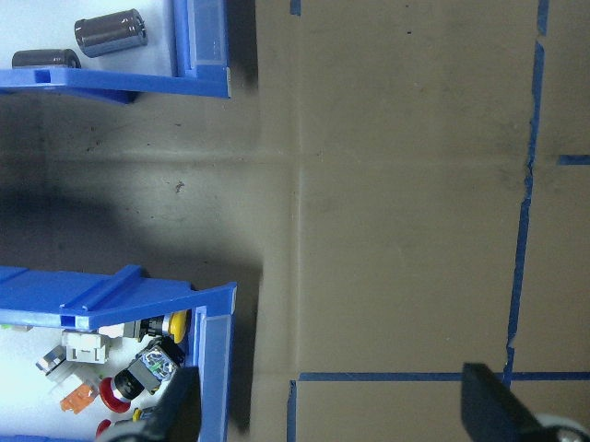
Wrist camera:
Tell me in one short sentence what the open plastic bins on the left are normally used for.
They are normally used for storing and sorting small parts.

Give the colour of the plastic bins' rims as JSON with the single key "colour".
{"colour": "blue"}

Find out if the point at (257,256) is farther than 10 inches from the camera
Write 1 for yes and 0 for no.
1

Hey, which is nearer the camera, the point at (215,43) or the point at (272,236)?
the point at (215,43)

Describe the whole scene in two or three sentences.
Two bins sit on the left side of a brownish-grey surface marked with strips of tape. The upper bin holds a couple of dark cylindrical parts, while the lower one holds a mix of small parts, some with red, yellow or orange pieces. Dark gripper fingers show at the bottom edge, and the rest of the surface is mostly clear.

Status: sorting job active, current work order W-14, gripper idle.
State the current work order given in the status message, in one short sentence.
The current work order is W-14.

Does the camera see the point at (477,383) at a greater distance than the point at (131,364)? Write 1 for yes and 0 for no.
0

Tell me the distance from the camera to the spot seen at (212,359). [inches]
15.1 inches

